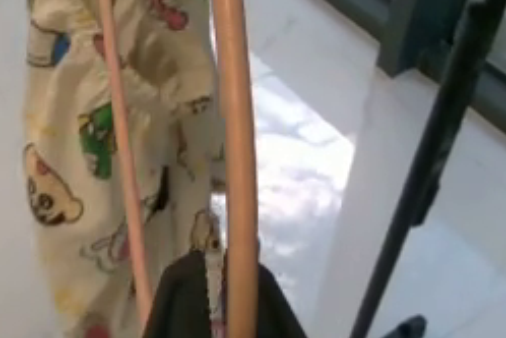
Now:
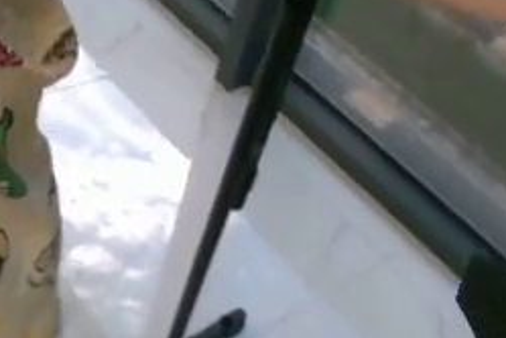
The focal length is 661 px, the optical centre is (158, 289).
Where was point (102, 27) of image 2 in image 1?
[257, 28]
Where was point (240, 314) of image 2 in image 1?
[420, 321]
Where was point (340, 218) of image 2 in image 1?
out of view
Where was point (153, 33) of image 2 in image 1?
[306, 24]
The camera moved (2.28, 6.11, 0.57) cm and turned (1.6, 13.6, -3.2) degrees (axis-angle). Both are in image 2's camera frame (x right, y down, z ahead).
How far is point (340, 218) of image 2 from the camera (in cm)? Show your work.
Match in image 1: out of view, so can't triangulate
Depth ≈ 150.0 cm
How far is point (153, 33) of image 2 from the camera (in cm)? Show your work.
Match in image 1: (306, 24)
Lens distortion: small
With the camera's turn undone = (306, 24) rotated by (-1.6, -13.6, 3.2) degrees = (160, 56)
Parallax in y = 56 - 33 = 23 px
Pixels from centre = 56 - 289 = -233 px
Depth = (focal length * move down - pixels from centre * move ahead) / parallax = (661 * 6.11 - (-233) * 0.57) / 23 = (4038.71 - (-132.81)) / 23 = 4171.52 / 23 = 181.4 cm
